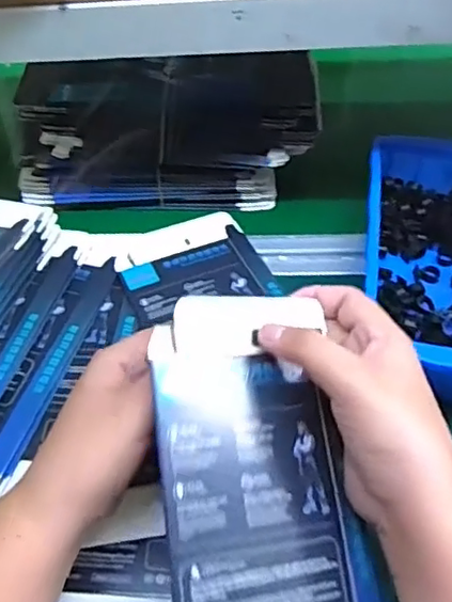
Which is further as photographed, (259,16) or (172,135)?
(172,135)

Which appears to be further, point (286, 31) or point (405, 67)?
point (405, 67)

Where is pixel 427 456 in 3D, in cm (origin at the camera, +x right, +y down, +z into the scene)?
(8.8, 6.5, 31.1)

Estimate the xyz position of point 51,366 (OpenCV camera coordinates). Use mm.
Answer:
(-121, 42, 445)

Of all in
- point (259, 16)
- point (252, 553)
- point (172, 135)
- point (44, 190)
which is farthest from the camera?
point (44, 190)

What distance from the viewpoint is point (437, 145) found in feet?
1.681

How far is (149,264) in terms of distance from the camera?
49.7 cm

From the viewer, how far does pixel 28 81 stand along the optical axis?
48.4 cm

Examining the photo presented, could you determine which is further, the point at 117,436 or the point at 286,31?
the point at 286,31

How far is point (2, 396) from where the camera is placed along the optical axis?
431mm

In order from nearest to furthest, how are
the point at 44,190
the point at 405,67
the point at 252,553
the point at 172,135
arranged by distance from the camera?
the point at 252,553 < the point at 172,135 < the point at 44,190 < the point at 405,67

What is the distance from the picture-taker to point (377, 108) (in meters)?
0.885

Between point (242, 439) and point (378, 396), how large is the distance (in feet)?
0.228

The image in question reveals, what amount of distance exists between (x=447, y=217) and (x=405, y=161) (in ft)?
0.176

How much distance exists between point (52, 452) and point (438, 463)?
181mm

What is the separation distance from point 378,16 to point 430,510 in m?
0.266

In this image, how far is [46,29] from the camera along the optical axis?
0.379 m

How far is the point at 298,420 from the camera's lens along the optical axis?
1.156 ft

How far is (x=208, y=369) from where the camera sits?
338mm

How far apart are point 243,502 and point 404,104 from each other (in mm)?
709

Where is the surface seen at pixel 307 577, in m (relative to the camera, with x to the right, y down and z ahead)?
(0.036, 0.126, 0.334)

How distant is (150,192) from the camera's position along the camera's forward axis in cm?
55.0
